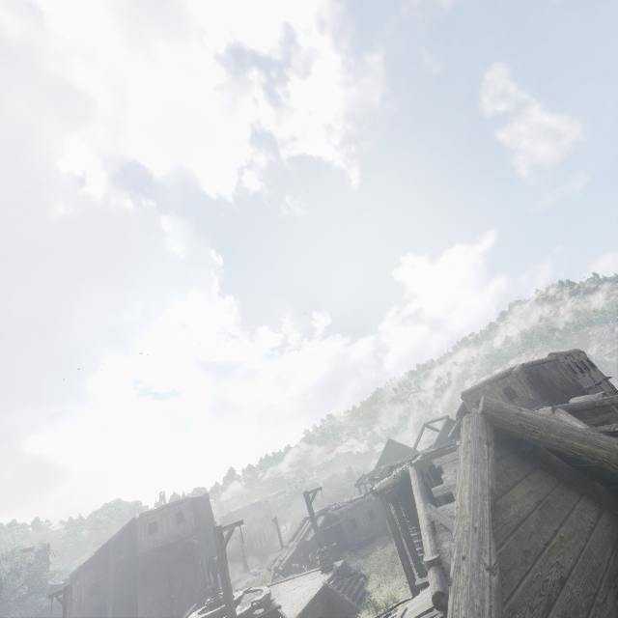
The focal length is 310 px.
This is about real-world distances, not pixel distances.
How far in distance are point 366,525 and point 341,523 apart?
3190 millimetres

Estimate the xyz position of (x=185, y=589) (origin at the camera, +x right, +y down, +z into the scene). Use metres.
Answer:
(-11.51, 26.23, 28.89)

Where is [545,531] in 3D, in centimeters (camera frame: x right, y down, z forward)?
(325, 307, 426)

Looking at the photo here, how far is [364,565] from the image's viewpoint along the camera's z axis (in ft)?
80.7

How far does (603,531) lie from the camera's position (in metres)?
5.07

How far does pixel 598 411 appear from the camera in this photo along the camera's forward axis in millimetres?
13438

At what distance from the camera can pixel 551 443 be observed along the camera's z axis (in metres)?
4.38

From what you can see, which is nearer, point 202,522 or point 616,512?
point 616,512

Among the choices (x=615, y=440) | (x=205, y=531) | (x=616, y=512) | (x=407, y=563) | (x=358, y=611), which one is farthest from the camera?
(x=205, y=531)

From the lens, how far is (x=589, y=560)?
173 inches

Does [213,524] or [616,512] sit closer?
[616,512]

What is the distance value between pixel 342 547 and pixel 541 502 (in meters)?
34.9

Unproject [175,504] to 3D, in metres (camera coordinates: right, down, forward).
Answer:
(-13.29, 19.43, 30.70)

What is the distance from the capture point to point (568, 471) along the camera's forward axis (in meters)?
5.28

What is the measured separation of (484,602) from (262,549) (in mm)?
80512

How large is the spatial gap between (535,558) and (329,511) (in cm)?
3506

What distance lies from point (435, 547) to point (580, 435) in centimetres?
921

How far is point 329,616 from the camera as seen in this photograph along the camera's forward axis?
55.3 ft

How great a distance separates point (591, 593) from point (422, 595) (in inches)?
421

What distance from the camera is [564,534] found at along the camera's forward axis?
14.6 ft

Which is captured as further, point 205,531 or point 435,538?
point 205,531

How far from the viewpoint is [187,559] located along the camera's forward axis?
98.0 feet

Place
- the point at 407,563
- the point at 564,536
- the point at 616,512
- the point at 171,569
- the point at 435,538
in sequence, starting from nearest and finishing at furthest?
the point at 564,536
the point at 616,512
the point at 435,538
the point at 407,563
the point at 171,569
